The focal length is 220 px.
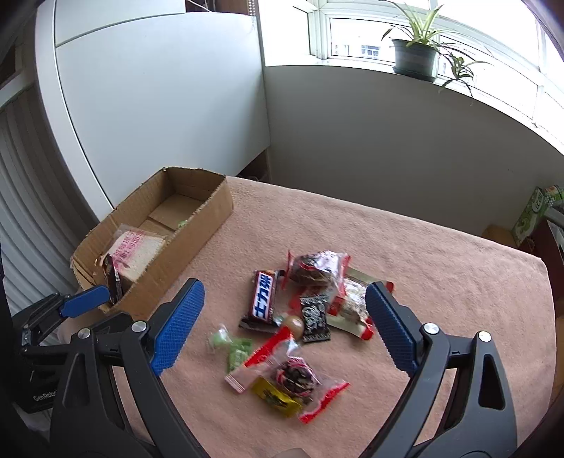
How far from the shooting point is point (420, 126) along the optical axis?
1.719ft

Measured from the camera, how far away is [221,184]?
0.294 m

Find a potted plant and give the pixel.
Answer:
(414, 56)

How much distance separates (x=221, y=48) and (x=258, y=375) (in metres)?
0.670

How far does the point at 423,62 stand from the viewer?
39.3cm

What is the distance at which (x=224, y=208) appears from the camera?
317 millimetres

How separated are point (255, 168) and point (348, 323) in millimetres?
774

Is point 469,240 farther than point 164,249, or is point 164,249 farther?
point 469,240

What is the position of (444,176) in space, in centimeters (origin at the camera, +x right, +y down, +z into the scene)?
(55.0, -15.9, 57.8)

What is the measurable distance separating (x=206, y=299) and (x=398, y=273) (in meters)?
0.239

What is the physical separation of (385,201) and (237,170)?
54.7 centimetres

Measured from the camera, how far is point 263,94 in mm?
669

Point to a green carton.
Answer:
(532, 215)

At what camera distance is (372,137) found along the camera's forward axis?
2.055ft

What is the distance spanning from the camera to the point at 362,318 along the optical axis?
0.196 m

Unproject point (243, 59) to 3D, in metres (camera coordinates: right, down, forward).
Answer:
(-0.122, -0.496, 0.511)

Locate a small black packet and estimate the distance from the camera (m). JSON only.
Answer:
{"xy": [315, 319], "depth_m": 0.199}

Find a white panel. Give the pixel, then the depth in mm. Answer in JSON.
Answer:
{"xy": [158, 105], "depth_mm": 343}

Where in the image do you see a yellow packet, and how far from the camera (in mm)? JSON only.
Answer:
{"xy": [277, 392], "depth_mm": 144}

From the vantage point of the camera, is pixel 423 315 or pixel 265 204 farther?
pixel 265 204

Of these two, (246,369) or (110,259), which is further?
(110,259)

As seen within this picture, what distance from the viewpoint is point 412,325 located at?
69mm
